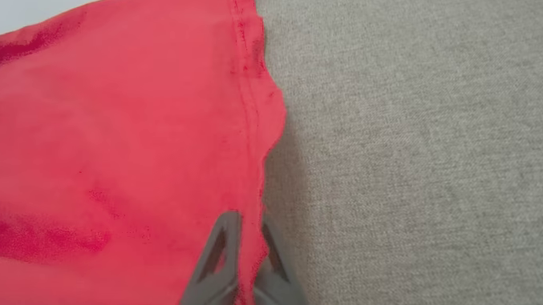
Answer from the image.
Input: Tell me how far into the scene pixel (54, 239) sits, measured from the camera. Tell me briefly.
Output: Approximately 16.7 cm.
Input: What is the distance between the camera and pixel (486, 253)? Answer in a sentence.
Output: The depth is 12.5 cm.
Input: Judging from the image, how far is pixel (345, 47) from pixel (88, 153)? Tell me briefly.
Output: Close to 14.2 cm.
